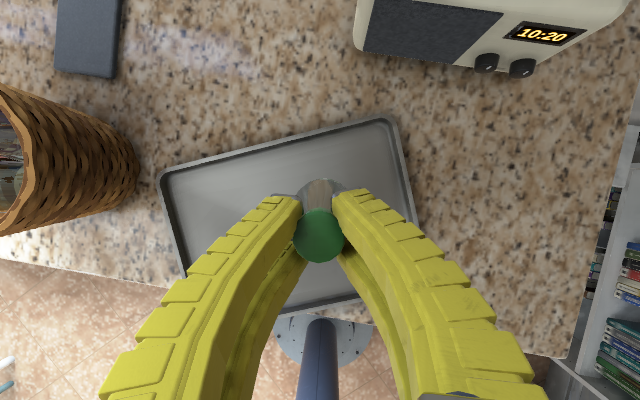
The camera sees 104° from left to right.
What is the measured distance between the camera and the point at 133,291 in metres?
1.412

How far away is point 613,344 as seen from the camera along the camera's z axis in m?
0.872

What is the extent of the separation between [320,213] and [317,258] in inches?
0.94

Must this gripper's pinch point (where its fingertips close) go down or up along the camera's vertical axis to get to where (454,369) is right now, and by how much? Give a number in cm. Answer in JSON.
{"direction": "down", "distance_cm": 2.0}

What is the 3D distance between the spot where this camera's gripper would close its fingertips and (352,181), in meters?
0.270

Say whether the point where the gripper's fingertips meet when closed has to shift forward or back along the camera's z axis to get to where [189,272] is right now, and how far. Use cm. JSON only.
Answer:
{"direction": "back", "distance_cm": 5.7}

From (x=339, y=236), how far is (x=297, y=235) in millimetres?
22

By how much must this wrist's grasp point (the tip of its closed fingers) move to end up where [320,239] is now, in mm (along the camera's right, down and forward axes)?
(1, 4, -16)

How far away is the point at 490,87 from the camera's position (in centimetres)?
38.8

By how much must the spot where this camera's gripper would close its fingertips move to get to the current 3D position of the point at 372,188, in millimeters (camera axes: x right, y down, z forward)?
(85, -35, 260)

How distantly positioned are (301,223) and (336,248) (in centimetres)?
2.2

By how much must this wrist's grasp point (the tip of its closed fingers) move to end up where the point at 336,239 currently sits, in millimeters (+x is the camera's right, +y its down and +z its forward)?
(9, 4, -16)

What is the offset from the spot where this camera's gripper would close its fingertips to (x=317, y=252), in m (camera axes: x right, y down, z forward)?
(-0.001, 0.011, -0.015)

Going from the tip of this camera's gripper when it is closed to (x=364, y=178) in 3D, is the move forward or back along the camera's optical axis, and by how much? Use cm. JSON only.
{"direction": "forward", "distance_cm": 26.0}

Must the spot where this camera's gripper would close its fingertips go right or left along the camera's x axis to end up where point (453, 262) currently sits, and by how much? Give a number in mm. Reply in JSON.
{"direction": "right", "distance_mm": 43}

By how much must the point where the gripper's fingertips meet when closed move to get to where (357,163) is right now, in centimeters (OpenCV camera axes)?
(6.1, -7.5, 25.8)

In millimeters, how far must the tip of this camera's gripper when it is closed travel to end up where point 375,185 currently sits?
278

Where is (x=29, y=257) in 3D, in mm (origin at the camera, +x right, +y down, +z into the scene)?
(-514, 102, 444)

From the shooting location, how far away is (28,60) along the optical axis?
417 millimetres

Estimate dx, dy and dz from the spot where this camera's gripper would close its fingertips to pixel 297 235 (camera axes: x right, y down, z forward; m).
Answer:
(-0.011, 0.002, -0.016)
